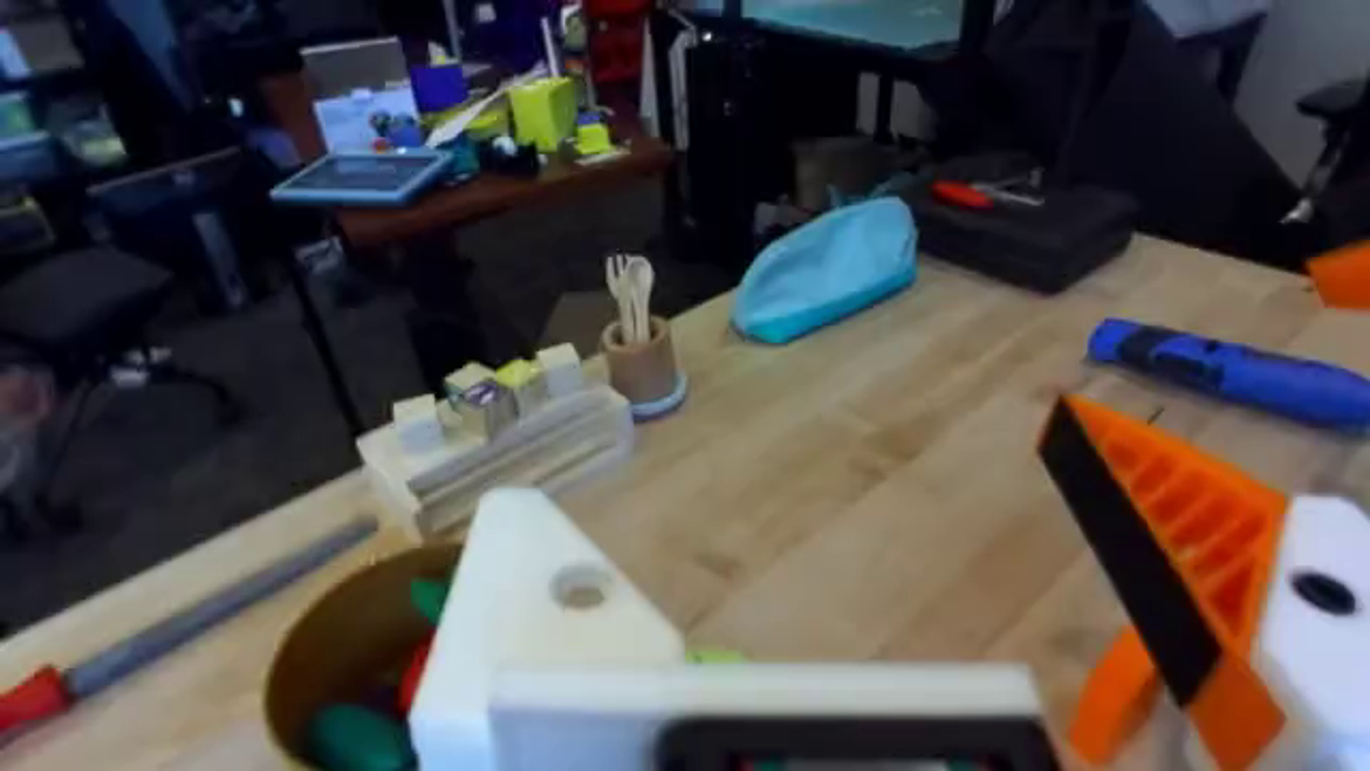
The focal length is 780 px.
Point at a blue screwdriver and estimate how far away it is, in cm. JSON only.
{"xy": [1306, 388], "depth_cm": 58.9}
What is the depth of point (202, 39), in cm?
294.8
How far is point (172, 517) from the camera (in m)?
2.015
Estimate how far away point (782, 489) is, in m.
0.593
